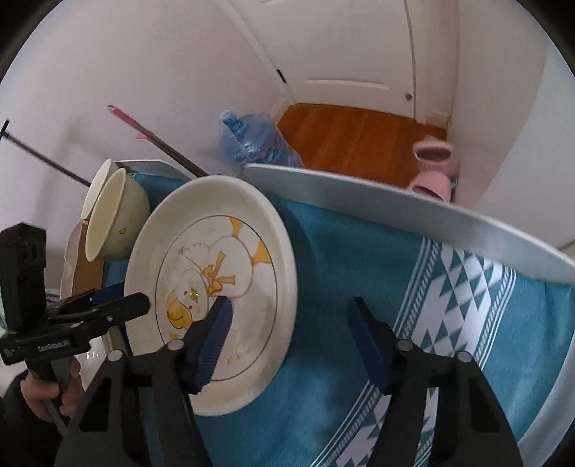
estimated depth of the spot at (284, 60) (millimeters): 779
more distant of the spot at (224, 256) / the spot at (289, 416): spot at (224, 256)
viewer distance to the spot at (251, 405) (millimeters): 108
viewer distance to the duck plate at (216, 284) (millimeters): 138
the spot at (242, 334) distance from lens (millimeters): 122
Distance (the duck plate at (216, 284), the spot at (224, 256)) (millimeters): 19
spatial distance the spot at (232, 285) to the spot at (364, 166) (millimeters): 867
